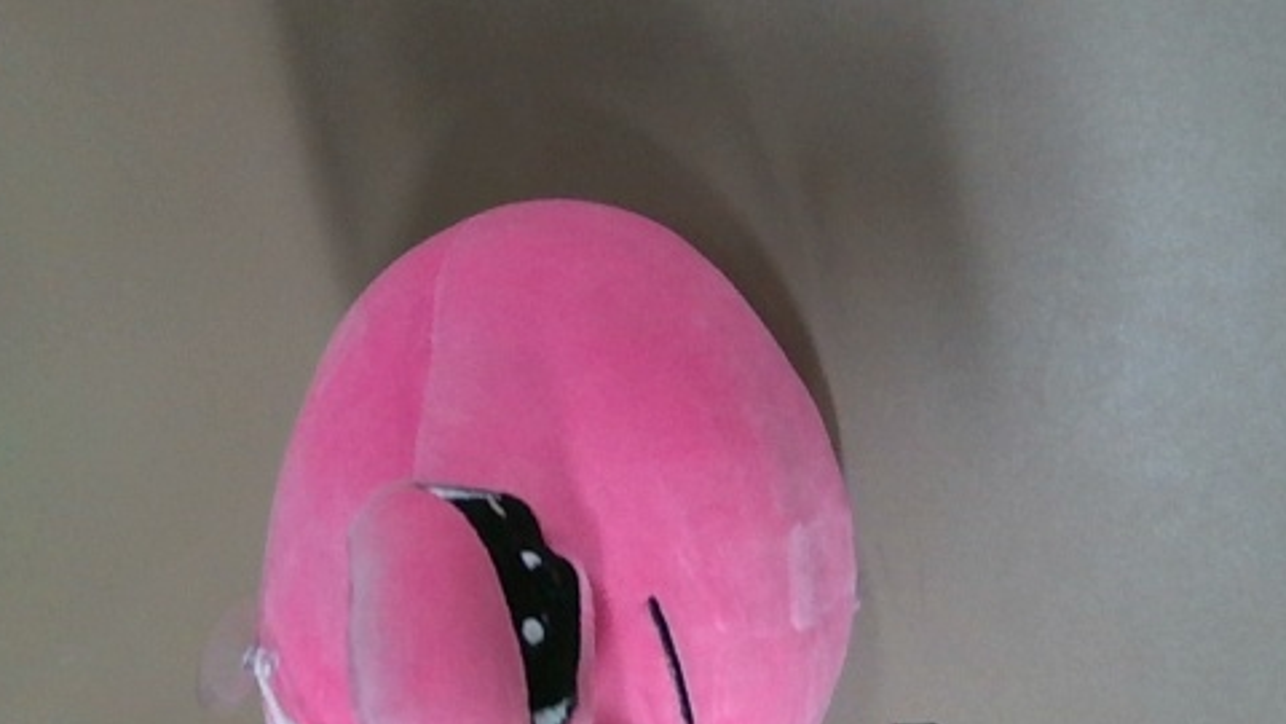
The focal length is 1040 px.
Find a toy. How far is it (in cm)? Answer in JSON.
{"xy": [596, 422], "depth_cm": 22.3}
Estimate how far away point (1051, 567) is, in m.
0.31
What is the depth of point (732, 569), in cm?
23.0
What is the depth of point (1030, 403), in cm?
30.3
